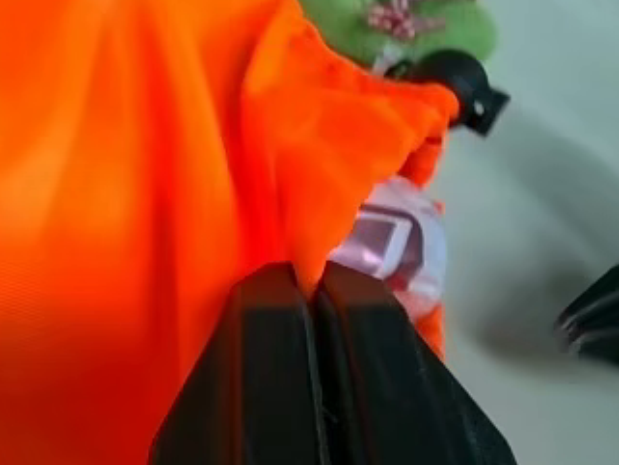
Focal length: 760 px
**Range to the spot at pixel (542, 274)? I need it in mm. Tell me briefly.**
Approximately 231 millimetres.

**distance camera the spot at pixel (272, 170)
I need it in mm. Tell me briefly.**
Roughly 106 millimetres from the viewpoint.

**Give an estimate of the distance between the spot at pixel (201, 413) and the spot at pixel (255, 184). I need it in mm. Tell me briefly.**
46 millimetres

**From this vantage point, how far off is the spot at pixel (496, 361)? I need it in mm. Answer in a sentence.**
Its depth is about 194 millimetres.

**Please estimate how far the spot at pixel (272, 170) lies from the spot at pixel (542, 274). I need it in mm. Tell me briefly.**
Close to 146 millimetres.

